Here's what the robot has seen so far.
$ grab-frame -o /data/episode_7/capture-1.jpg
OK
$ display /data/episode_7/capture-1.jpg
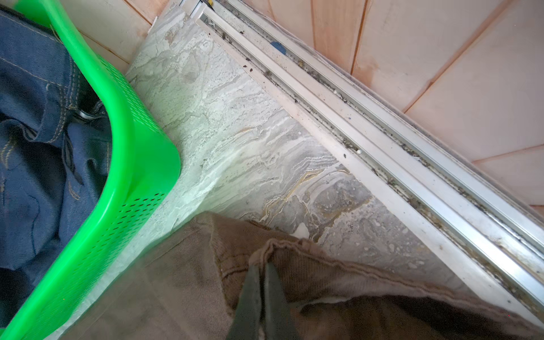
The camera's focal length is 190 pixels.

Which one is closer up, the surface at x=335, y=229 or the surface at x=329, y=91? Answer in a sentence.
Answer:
When the surface at x=335, y=229 and the surface at x=329, y=91 are compared by distance to the camera, the closer is the surface at x=335, y=229.
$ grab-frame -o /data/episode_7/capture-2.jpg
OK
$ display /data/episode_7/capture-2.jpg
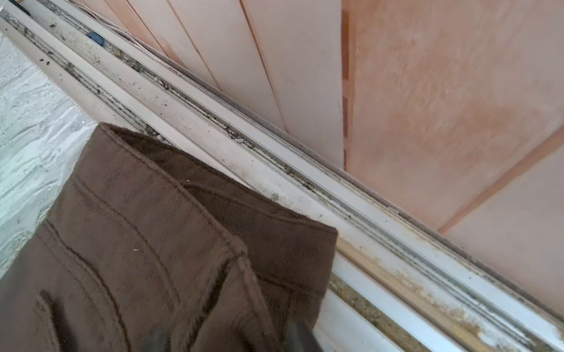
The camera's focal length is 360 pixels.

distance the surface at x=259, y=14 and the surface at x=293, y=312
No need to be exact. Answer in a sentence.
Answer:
distance from the surface at x=259, y=14 to the surface at x=293, y=312 is roughly 14 cm
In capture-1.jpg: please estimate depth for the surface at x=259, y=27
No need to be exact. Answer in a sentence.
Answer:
The surface at x=259, y=27 sits 27 cm from the camera.
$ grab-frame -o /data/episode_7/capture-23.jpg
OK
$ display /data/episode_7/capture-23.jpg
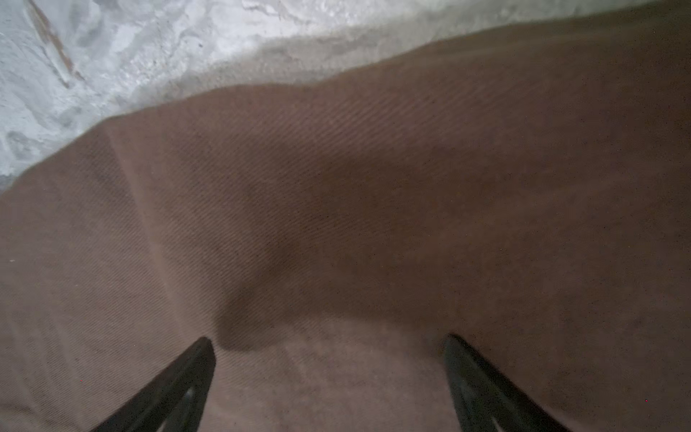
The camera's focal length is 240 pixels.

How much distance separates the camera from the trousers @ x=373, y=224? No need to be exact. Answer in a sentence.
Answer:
The trousers @ x=373, y=224 lie at roughly 9 cm from the camera.
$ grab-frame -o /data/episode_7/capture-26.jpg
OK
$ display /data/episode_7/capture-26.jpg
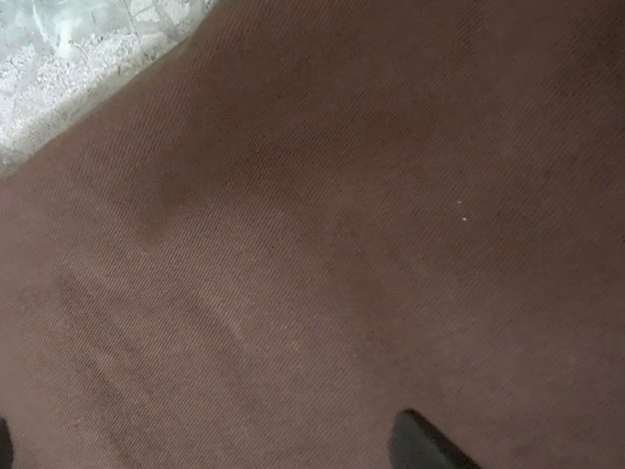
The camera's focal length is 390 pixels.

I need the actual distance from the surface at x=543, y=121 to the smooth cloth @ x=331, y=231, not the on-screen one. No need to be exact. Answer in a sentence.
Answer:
The distance of the surface at x=543, y=121 from the smooth cloth @ x=331, y=231 is about 7 cm.
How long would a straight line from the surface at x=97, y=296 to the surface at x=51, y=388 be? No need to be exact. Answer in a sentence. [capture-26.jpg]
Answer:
Measured point to point, the surface at x=97, y=296 and the surface at x=51, y=388 are 5 cm apart.
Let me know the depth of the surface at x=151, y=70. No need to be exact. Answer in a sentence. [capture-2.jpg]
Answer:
Along the camera's viewing axis, the surface at x=151, y=70 is 31 cm out.
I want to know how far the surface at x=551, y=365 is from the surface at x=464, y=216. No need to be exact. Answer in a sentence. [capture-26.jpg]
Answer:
Measured point to point, the surface at x=551, y=365 and the surface at x=464, y=216 are 5 cm apart.
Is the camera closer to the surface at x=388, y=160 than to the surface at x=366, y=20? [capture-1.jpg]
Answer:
Nope.
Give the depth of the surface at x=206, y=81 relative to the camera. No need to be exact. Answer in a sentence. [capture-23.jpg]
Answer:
The surface at x=206, y=81 lies at roughly 11 cm from the camera.
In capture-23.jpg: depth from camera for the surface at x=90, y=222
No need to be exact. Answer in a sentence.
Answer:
By my estimate, the surface at x=90, y=222 is 12 cm from the camera.
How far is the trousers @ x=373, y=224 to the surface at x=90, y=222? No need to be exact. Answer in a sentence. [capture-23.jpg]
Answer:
The 3D distance between the trousers @ x=373, y=224 and the surface at x=90, y=222 comes to 13 cm.
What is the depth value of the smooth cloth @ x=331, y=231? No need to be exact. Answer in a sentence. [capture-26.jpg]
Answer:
The depth of the smooth cloth @ x=331, y=231 is 16 cm.
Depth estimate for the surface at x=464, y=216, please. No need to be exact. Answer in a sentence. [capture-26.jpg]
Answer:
The range from the camera to the surface at x=464, y=216 is 15 cm.
